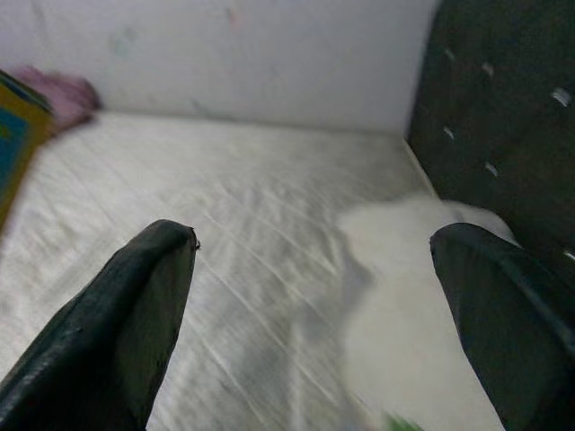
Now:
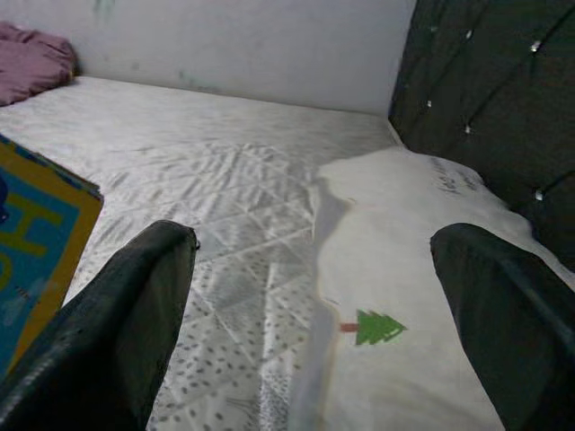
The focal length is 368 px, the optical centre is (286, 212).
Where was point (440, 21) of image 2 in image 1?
[456, 47]
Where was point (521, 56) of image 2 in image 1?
[544, 102]
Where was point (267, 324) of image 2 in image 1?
[291, 397]
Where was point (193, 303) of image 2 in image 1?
[218, 379]
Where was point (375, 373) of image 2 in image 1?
out of view
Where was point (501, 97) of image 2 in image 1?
[525, 142]
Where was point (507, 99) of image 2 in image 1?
[531, 145]
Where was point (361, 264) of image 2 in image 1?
[386, 353]
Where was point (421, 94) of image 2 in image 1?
[441, 122]
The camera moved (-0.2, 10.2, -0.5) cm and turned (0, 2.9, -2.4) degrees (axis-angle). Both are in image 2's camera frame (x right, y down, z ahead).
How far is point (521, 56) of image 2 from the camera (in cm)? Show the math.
In image 1: (544, 102)
Lens distortion: small
Without the rotation = (544, 102) rotated by (0, -2.9, 2.4) degrees = (521, 116)
Shift in y = 116 - 56 = 60 px
Pixels from centre = 116 - 212 = -96 px
Depth = (focal length · move down - pixels from centre · move ahead) / shift = (368 · 10.2 - (-96) · (-0.5)) / 60 = (3753.6 - 48) / 60 = 3705.6 / 60 = 61.8 cm
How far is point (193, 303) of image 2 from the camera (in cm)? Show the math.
In image 1: (218, 379)
Lens distortion: small
Without the rotation = (218, 379) rotated by (0, -2.9, 2.4) degrees = (191, 377)
Shift in y = 377 - 303 = 74 px
Pixels from centre = 377 - 212 = 165 px
Depth = (focal length · move down - pixels from centre · move ahead) / shift = (368 · 10.2 - 165 · (-0.5)) / 74 = (3753.6 - (-82.5)) / 74 = 3836.1 / 74 = 51.8 cm
